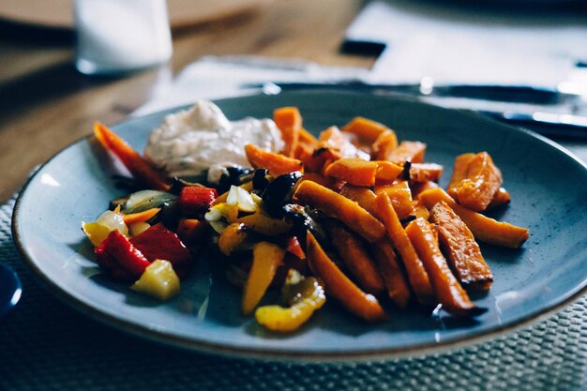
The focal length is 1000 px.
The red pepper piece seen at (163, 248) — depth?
Roughly 44.6 centimeters from the viewpoint.
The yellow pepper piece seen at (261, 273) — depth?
Roughly 42.2 centimeters from the viewpoint.
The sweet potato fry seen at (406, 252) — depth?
Roughly 42.8 centimeters from the viewpoint.
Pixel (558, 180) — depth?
Roughly 50.8 centimeters from the viewpoint.
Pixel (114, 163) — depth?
Roughly 53.3 centimeters from the viewpoint.
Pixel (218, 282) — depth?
Roughly 44.0 centimeters from the viewpoint.
